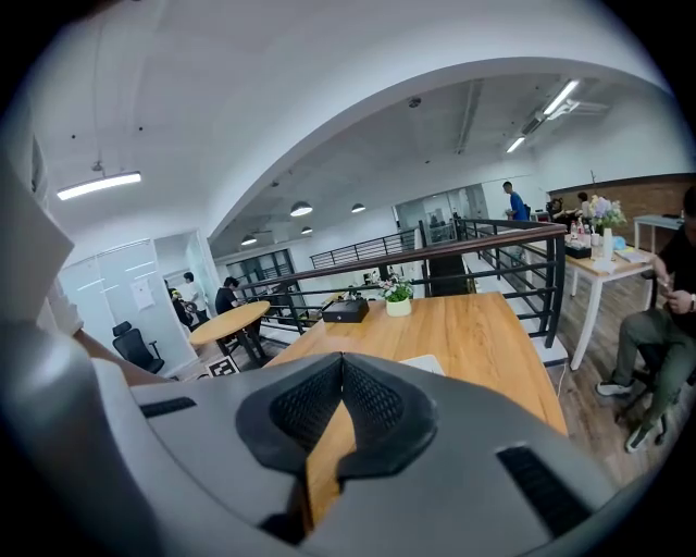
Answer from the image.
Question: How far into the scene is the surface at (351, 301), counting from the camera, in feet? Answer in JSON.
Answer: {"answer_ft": 3}

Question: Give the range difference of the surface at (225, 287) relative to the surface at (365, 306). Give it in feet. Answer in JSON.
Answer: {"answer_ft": 4}

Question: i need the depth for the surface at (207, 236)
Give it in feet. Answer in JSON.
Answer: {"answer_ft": 9}

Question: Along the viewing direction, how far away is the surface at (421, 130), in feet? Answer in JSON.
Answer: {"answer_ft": 10}

